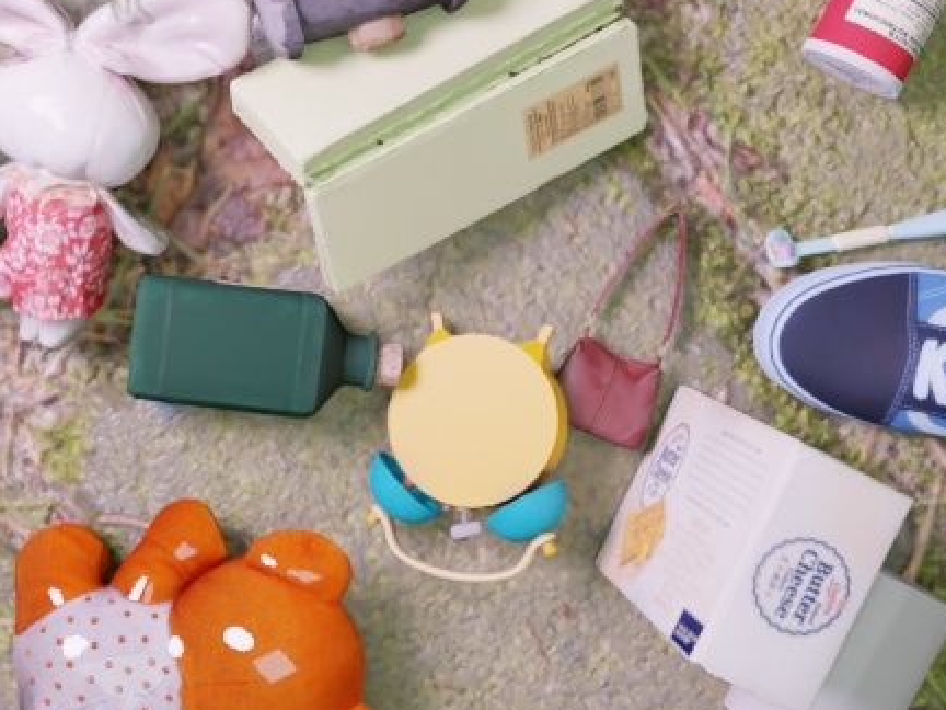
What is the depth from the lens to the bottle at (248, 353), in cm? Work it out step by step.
Edges: (131, 333), (404, 366)
Actual size parallel to the image plane ~ 13.4 cm
Size in the image = sqrt((404 - 131)**2 + (366 - 333)**2) = 275 px
Focal length ~ 2010 px
Distance from the camera = focal length * actual size / size in the image = 2010 * 13.4 / 275 = 97.9 cm
